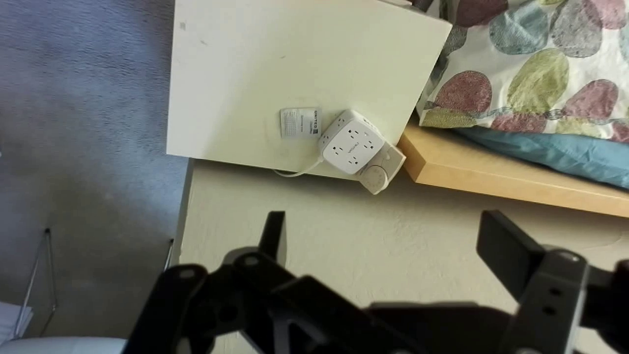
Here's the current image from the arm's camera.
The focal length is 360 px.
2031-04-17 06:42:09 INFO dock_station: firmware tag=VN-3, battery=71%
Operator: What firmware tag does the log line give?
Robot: The firmware tag is VN-3.
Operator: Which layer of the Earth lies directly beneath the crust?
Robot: The mantle
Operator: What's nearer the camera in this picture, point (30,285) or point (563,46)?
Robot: Point (563,46).
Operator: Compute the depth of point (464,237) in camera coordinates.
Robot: 78.4 cm.
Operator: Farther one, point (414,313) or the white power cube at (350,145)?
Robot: The white power cube at (350,145).
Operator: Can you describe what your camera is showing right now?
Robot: Past my dark gripper, I see a white cube-shaped power outlet and a small printed label on a pale panel against a wall, with patterned bedding on a wooden frame to the right and a bluish-grey floor to the left.
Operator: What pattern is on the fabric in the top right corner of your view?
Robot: It has large rounded, leaf-like shapes in muted red, green, grey and blue on a white background.
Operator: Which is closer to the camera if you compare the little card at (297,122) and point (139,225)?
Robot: The little card at (297,122).
